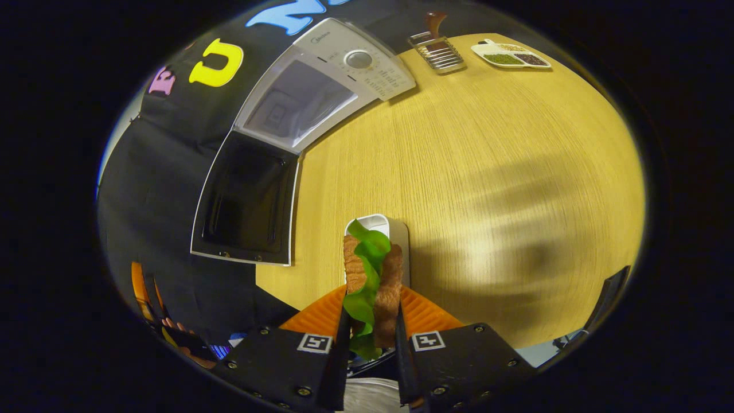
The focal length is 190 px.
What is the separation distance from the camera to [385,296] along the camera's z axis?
106 mm

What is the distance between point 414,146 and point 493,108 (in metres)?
0.150

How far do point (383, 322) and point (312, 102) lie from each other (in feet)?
1.452

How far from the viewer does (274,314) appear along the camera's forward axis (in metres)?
0.693

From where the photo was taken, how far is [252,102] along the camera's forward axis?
26.3cm

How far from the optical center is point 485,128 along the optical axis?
190mm

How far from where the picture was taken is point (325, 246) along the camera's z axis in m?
0.323

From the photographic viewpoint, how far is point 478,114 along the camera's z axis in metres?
0.200

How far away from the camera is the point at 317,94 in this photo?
0.309 meters

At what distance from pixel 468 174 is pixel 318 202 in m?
0.292

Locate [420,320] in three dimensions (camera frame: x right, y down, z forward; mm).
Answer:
(30, 72, 86)

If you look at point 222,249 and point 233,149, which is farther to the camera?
point 233,149

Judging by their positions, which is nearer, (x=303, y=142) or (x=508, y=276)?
(x=508, y=276)

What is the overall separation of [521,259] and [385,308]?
0.150 m

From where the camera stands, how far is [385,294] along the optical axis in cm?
10.7

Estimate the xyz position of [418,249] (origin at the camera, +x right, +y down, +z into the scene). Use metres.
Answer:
(0.060, 0.054, 0.214)
